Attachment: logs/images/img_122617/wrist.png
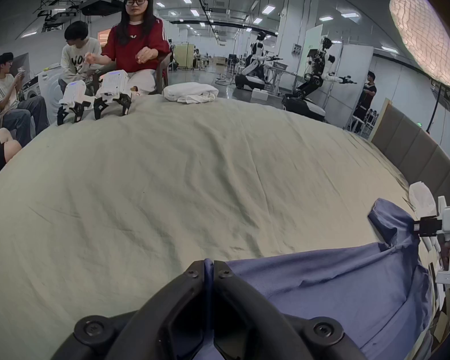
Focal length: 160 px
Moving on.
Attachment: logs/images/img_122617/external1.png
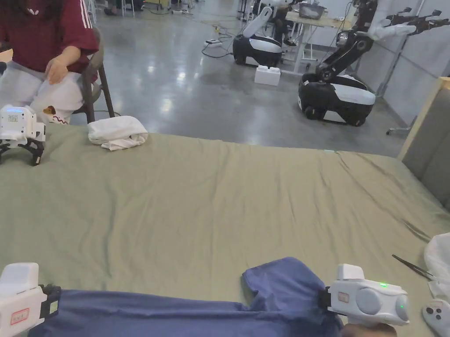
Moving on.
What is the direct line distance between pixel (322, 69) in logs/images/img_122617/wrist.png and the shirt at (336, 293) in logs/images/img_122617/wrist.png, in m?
2.79 meters
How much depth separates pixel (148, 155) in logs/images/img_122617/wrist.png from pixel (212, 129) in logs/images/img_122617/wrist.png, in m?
0.14 meters
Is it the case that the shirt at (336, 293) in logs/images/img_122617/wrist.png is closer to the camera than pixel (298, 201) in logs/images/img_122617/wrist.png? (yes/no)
yes
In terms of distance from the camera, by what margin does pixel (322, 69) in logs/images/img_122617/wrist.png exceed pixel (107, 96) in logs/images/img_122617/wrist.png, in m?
1.32 meters
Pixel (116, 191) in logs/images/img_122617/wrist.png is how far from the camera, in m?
0.25 meters
